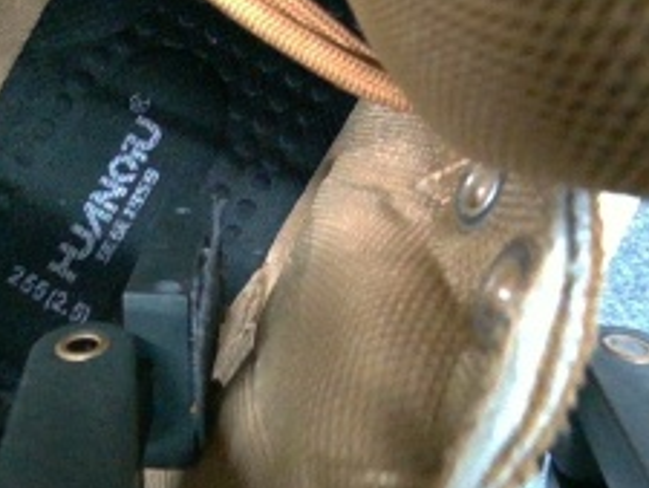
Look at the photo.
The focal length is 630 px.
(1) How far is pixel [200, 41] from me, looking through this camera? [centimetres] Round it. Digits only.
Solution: 14
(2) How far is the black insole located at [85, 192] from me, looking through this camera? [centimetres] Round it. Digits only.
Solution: 14
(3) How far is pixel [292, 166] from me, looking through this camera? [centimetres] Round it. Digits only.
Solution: 15
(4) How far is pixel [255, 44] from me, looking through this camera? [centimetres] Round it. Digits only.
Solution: 14
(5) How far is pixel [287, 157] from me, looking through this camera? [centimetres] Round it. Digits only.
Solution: 14
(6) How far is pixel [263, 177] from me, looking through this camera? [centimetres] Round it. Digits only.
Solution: 14
